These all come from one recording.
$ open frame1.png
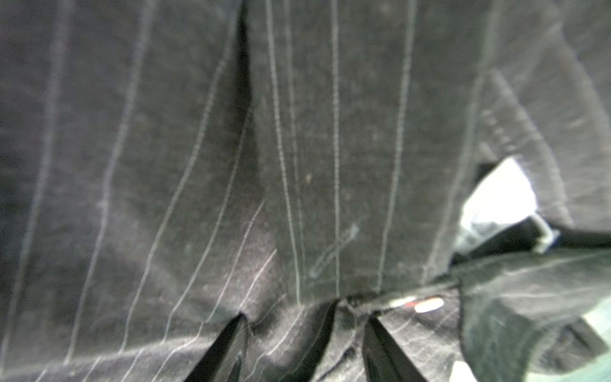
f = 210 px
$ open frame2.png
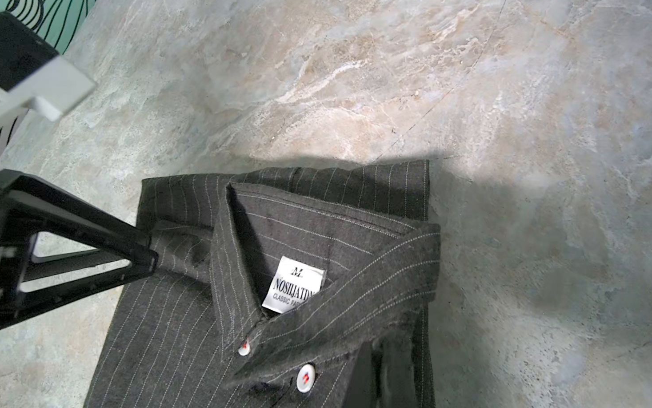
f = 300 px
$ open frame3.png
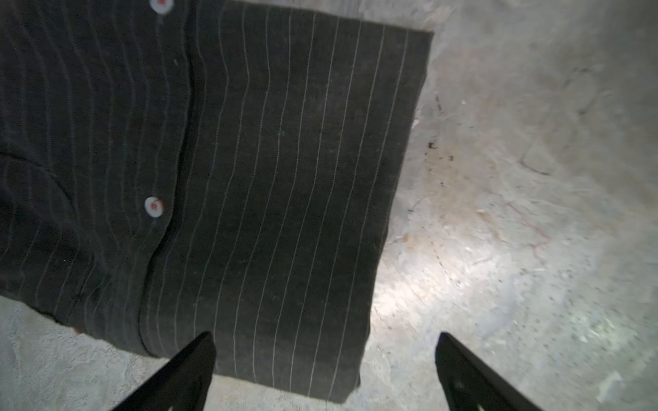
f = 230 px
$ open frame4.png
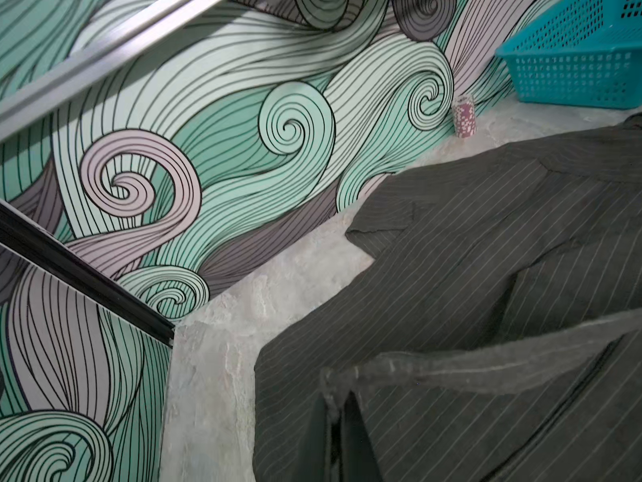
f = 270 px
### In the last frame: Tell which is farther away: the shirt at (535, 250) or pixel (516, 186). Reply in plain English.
It's pixel (516, 186).

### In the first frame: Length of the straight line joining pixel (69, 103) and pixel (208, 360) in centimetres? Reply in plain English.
Somewhere around 7.2 cm.

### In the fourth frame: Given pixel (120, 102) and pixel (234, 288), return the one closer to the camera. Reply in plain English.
Pixel (120, 102) is closest.

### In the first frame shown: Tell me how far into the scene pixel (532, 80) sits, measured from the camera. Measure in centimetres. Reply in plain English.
Its depth is about 6.2 cm.

